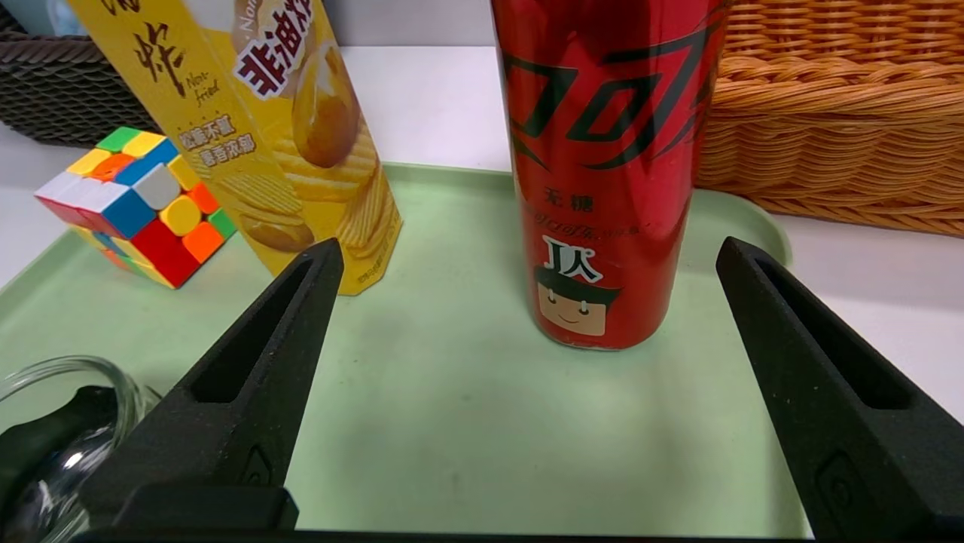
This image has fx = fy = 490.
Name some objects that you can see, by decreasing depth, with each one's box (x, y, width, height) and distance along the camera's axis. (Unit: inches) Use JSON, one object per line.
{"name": "black woven basket", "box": [0, 5, 160, 141], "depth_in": 11.8}
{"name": "colorful puzzle cube", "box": [35, 127, 200, 161], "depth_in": 8.8}
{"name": "green tray", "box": [0, 164, 804, 373], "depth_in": 7.7}
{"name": "clear glass cup", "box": [0, 355, 160, 188], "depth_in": 6.8}
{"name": "yellow snack box", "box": [70, 0, 331, 294], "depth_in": 6.1}
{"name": "brown wicker basket", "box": [700, 0, 264, 235], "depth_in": 5.9}
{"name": "red soda can", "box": [492, 0, 236, 349], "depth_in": 4.3}

